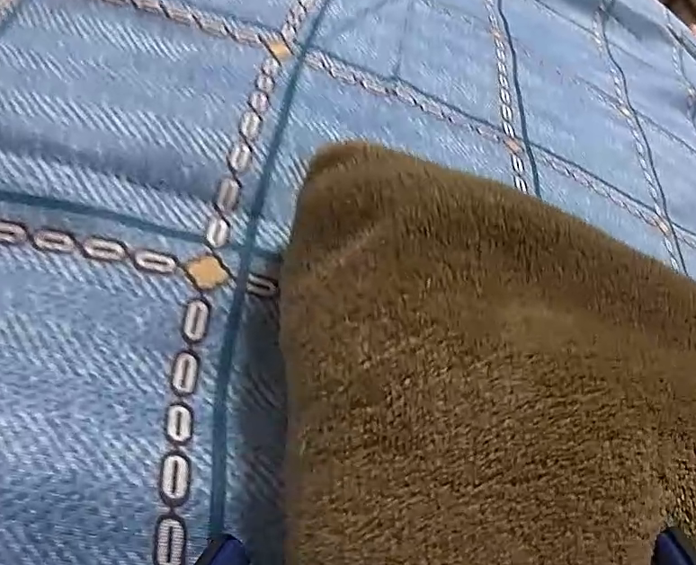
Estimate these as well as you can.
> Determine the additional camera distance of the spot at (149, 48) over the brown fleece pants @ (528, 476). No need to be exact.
5 inches
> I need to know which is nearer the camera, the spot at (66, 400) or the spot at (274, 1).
The spot at (66, 400)
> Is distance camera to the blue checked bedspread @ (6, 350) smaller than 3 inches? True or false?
False
